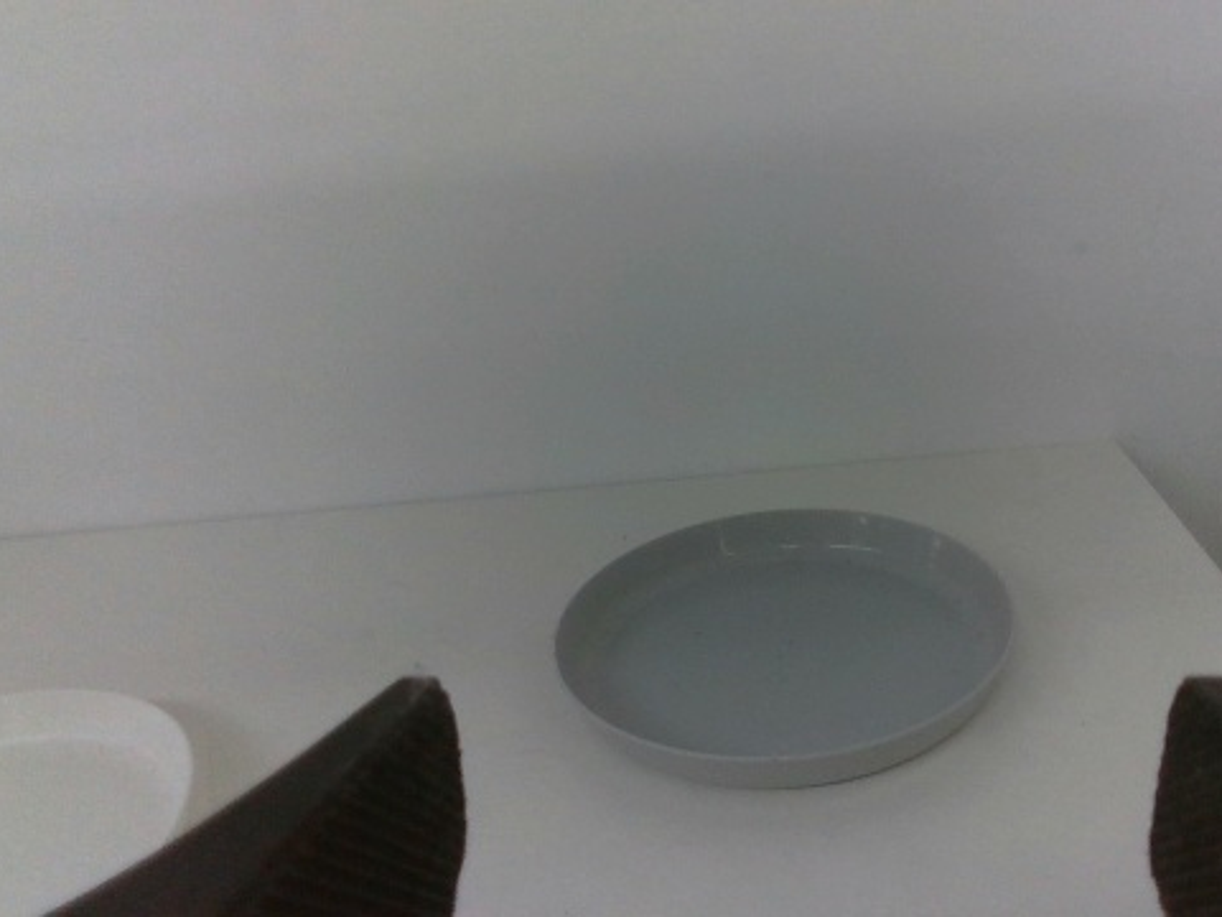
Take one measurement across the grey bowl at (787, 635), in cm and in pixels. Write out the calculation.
Actual size ~ 18.1 cm
Edge pixels: (556, 649), (1006, 649)
Size in pixels = 1006 - 556 = 450 px
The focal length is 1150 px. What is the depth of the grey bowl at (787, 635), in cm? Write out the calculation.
Depth = focal length * actual size / size in pixels = 1150 * 18.1 / 450 = 46.3 cm
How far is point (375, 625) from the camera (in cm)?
52.6
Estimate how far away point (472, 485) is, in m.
0.66
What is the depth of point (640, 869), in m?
0.38
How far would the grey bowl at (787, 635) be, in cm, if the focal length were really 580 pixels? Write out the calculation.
Depth = focal length * actual size / size in pixels = 580 * 18.1 / 450 = 23.3 cm
